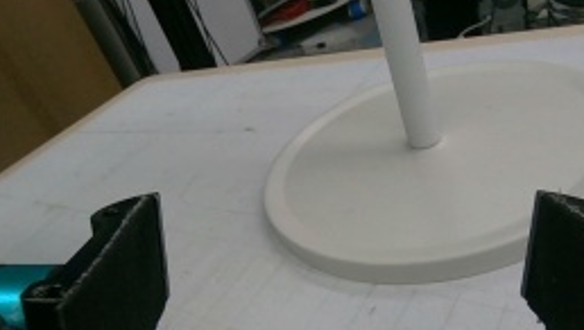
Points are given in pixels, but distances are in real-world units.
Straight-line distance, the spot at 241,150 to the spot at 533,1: 183 centimetres.
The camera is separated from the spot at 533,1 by 187 centimetres.
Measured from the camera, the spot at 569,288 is 9 centimetres away.
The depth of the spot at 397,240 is 23 centimetres.
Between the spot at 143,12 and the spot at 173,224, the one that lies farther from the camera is the spot at 143,12.
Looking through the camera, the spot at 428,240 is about 22 centimetres away.
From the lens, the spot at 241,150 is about 41 centimetres away.
